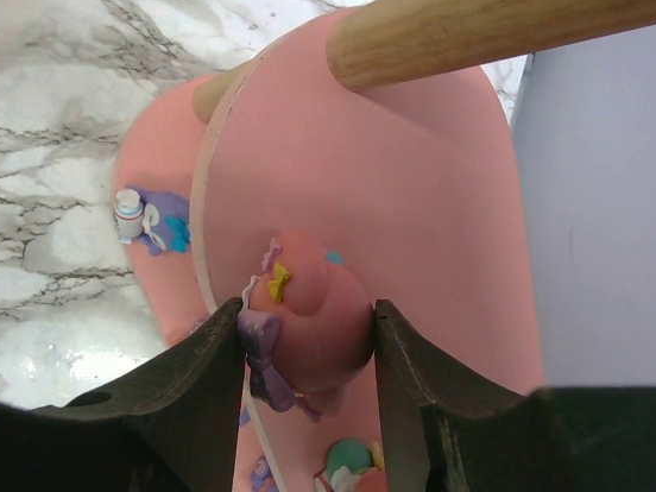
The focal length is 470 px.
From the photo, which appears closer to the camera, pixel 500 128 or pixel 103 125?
pixel 500 128

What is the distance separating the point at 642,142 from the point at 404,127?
398mm

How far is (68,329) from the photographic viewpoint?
32.0 centimetres

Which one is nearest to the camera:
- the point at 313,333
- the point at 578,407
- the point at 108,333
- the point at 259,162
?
the point at 578,407

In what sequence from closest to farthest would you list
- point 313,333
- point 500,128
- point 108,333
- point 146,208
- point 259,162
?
point 313,333 < point 259,162 < point 500,128 < point 146,208 < point 108,333

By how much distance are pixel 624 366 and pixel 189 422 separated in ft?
1.59

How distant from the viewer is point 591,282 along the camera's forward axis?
1.590 feet

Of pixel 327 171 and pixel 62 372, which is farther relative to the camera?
pixel 62 372

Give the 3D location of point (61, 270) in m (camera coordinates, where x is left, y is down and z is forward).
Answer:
(0.180, 0.016, 0.313)

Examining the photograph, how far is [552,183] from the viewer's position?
0.54 m

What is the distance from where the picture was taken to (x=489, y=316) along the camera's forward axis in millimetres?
255

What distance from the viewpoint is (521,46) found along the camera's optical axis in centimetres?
12.6

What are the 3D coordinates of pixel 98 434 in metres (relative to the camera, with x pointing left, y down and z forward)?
(0.023, 0.019, 0.047)

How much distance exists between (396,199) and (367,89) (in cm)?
5.0

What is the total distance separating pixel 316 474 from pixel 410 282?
9.7cm

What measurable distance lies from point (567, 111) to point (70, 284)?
54.7 centimetres

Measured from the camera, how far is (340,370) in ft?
0.45

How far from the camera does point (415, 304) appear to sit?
0.23 meters

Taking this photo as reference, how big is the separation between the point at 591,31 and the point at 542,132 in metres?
0.50

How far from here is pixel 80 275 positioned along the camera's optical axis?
32.0 cm

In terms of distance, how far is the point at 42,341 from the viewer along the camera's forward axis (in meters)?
0.31

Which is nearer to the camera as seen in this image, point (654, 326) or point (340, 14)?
point (340, 14)

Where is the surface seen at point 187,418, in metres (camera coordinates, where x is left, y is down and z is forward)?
(0.023, 0.028, 0.074)
